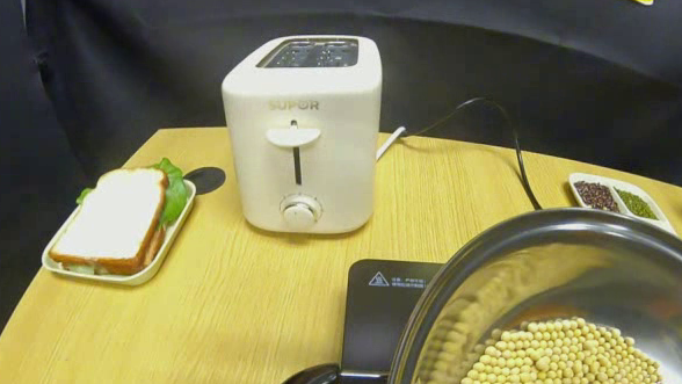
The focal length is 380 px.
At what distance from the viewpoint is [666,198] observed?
0.416 meters

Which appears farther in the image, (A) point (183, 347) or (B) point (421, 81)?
(B) point (421, 81)

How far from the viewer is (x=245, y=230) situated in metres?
0.325

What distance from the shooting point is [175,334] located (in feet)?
0.752

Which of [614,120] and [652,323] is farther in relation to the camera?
[614,120]

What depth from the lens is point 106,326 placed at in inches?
9.01

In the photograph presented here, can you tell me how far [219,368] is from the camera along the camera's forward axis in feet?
0.685

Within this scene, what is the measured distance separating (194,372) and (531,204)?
0.383 m

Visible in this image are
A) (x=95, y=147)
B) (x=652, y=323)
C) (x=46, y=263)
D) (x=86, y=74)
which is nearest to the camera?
(x=652, y=323)

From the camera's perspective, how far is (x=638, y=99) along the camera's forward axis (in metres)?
0.469

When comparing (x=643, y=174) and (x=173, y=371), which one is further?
(x=643, y=174)

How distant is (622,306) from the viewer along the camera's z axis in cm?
18.4

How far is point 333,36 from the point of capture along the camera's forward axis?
0.366 m

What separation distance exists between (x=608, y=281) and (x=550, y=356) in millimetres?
68

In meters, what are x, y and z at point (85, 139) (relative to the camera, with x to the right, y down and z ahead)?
(-0.448, -0.132, 0.544)

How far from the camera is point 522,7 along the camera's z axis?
41.4 cm

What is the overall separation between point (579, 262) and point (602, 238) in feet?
0.074

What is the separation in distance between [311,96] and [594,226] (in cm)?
19.5

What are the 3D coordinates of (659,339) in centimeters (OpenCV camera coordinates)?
(22.3, 9.9, 16.6)

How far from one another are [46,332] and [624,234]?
16.92 inches

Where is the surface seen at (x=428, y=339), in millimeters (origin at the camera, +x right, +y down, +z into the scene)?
(35, 65, 133)

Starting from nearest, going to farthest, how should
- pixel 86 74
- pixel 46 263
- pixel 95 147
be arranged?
pixel 46 263 < pixel 86 74 < pixel 95 147

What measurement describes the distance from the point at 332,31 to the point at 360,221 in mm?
313
